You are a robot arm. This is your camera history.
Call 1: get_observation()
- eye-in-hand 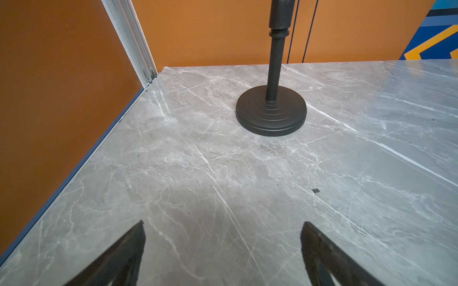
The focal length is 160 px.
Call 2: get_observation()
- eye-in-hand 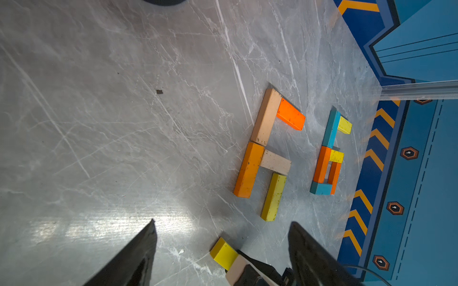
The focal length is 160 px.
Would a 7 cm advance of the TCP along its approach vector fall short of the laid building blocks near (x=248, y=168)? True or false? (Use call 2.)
True.
